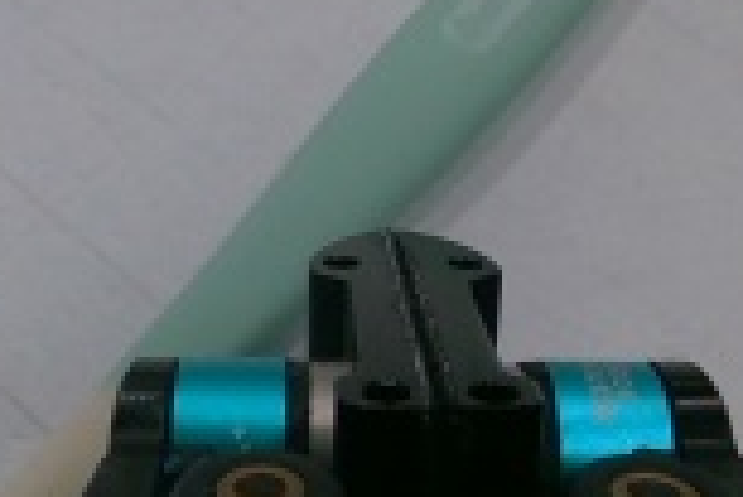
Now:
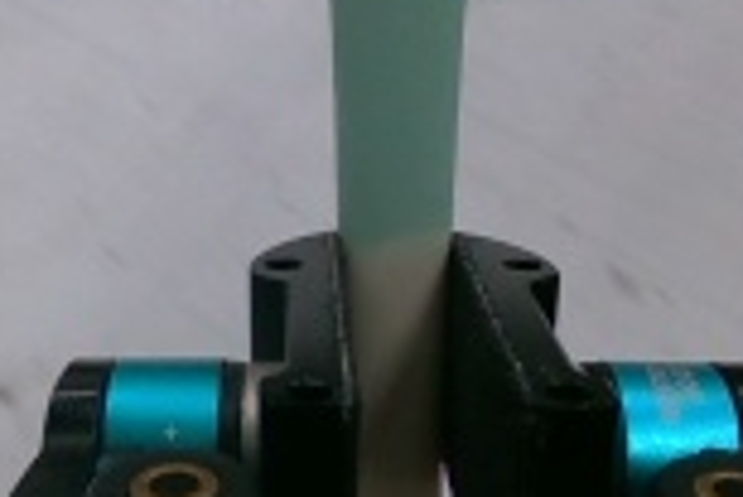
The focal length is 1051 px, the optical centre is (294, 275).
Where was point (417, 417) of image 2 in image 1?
moved
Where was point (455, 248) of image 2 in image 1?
on the gripper
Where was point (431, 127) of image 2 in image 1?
moved
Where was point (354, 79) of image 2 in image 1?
moved
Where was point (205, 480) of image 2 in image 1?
on the gripper
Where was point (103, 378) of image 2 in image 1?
on the gripper
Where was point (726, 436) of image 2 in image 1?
on the gripper
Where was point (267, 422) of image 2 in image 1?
on the gripper
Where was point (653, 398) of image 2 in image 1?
on the gripper
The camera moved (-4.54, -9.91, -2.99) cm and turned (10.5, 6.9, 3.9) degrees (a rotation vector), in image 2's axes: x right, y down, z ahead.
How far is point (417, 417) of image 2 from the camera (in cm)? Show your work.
In image 1: it moved, so can't triangulate
Depth by eye: about 10.0 cm
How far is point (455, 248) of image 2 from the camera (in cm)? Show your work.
In image 1: it moves with the camera, so can't triangulate
Depth by eye: about 9.8 cm
